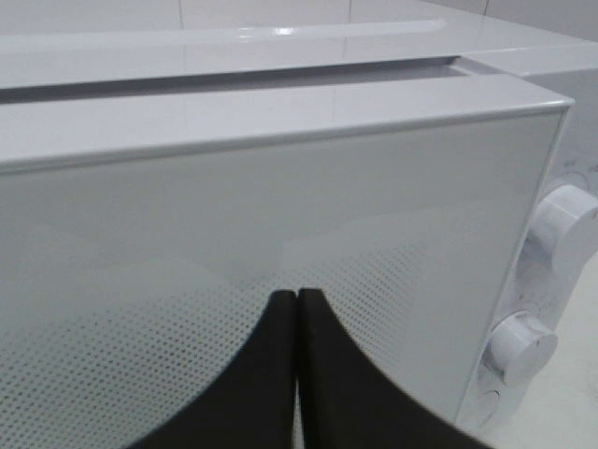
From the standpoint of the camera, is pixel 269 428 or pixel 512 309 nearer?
pixel 269 428

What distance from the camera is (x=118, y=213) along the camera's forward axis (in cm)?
11.1

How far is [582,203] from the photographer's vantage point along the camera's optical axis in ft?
0.695

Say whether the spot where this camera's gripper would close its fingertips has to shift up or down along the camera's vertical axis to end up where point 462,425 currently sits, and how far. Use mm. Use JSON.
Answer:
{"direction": "down", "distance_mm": 111}

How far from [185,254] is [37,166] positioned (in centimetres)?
4.1

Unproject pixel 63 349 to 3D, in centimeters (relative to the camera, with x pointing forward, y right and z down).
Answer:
(11.9, -6.0, 3.7)

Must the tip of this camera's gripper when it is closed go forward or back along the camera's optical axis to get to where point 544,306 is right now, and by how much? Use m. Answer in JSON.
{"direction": "forward", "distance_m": 0.151}

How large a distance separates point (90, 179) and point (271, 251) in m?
0.053

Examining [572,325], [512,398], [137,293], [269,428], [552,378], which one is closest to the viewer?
[269,428]

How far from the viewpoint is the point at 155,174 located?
11.1 centimetres

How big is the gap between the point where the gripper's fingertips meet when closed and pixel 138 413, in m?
0.059

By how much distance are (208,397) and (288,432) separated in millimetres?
17

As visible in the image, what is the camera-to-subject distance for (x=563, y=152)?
0.696ft

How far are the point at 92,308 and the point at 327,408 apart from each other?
0.076m

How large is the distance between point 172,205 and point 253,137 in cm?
2.7

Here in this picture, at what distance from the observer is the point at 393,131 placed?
0.136 metres

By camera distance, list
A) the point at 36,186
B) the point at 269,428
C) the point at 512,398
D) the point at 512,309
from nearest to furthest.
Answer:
the point at 269,428, the point at 36,186, the point at 512,309, the point at 512,398

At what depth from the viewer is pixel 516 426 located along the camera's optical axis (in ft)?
1.161

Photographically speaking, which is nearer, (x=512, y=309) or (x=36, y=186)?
(x=36, y=186)

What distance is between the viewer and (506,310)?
251 mm

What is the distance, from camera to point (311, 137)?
12.5cm

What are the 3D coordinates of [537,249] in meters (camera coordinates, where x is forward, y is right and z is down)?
(0.217, 0.112, 0.021)

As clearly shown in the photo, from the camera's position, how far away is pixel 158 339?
5.14 inches

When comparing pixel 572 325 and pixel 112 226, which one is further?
pixel 572 325

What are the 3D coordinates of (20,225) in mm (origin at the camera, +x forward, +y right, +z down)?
(103, -61, 5)

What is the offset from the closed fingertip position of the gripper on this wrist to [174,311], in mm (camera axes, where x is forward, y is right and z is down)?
(9, -34, -2)
